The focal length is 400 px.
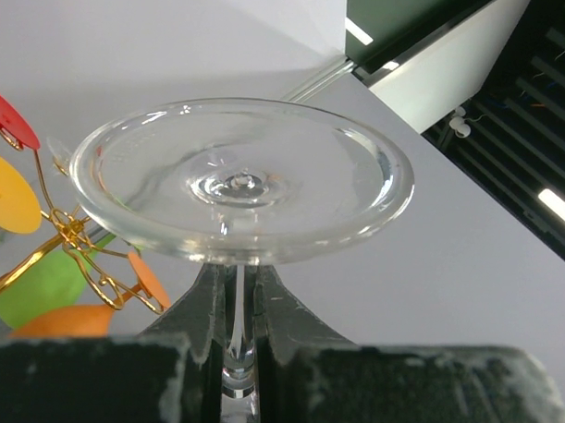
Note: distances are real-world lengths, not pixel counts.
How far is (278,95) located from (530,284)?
2.179 ft

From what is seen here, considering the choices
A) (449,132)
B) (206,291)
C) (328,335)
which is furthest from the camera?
(449,132)

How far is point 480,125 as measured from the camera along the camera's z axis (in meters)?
2.403

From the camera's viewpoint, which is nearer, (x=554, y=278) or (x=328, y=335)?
(x=328, y=335)

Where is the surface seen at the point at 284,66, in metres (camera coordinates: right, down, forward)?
(0.002, -0.326, 0.899)

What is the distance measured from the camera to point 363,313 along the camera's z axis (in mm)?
789

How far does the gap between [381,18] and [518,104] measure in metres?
0.990

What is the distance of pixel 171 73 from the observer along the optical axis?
709mm

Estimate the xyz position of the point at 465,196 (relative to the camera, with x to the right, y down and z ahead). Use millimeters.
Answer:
(386, -32, 878)

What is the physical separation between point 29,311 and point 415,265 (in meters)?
0.680

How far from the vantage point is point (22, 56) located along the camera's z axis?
52.1cm

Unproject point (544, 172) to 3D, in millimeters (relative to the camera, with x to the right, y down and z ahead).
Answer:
(1403, -211, 2253)

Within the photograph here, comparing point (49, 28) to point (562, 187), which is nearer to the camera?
point (49, 28)

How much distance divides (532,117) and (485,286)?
171.0 centimetres

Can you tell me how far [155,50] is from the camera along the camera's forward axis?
0.654 meters

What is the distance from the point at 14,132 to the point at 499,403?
421mm

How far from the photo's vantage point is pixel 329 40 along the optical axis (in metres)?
0.934

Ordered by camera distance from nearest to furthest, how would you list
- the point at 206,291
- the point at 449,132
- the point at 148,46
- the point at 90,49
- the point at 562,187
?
the point at 206,291, the point at 90,49, the point at 148,46, the point at 562,187, the point at 449,132

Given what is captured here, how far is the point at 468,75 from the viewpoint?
6.781 ft

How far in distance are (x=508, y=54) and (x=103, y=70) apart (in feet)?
6.868

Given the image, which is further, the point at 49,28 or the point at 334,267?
the point at 334,267

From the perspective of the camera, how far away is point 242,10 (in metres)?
0.708

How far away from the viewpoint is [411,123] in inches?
82.11
